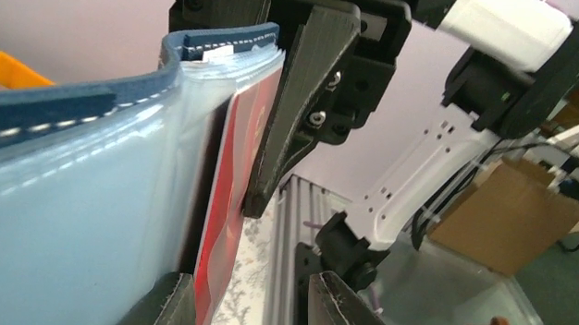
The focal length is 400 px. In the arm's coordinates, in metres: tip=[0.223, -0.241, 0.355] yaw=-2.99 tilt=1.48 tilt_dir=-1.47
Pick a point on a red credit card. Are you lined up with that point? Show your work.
Red credit card: pixel (217, 269)
Going straight down, the gripper lands: below the picture
Gap right in the picture ≈ -0.004 m
Gap up in the picture ≈ 0.019 m
Picture right, in the arm's axes = (cos(yaw), sin(yaw)) = (cos(-2.99), sin(-2.99)) = (-0.989, -0.151)
Picture up, in the arm's axes = (-sin(yaw), cos(yaw)) = (0.151, -0.989)
Move = gap right · picture right + gap up · picture up = -0.004 · (-0.989, -0.151) + 0.019 · (0.151, -0.989) = (0.007, -0.018) m
New position = tip + move = (0.223, -0.241) + (0.007, -0.018) = (0.230, -0.259) m
Length of the move = √(0.007² + (-0.018)²) = 0.019 m
Lined up (within 0.02 m)? 0.019 < 0.02, so yes
